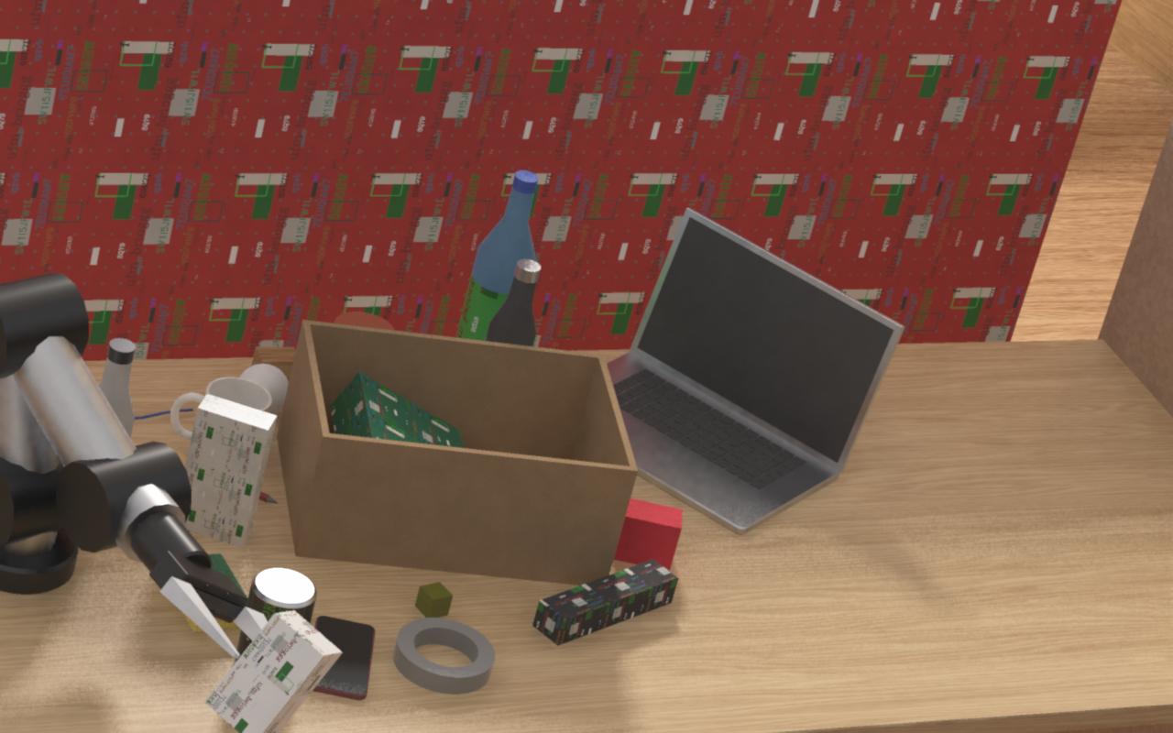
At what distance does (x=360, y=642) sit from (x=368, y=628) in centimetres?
3.3

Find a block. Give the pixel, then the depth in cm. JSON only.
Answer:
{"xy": [649, 533], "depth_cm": 478.3}

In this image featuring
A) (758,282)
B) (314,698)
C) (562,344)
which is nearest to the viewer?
(314,698)

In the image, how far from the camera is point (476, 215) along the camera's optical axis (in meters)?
5.326

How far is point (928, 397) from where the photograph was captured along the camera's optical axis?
532.8 centimetres

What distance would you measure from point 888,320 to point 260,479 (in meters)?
0.888

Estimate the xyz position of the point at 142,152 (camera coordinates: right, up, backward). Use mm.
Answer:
(-569, 274, -5061)

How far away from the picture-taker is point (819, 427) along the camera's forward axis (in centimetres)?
509.1

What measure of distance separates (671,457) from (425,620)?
0.574 m

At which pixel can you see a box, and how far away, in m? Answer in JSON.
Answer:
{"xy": [605, 602], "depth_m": 4.650}

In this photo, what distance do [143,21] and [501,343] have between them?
24.23 inches

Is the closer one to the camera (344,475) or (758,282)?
(344,475)

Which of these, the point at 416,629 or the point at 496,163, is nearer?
the point at 416,629

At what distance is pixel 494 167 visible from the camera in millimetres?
5293

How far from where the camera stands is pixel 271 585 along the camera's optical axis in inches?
173.00

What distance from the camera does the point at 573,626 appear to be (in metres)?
4.618

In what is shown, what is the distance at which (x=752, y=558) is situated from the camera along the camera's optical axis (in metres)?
4.879

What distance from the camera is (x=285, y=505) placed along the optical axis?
4742 mm

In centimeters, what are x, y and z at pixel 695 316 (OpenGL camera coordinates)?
(14.2, 6.5, -517.1)
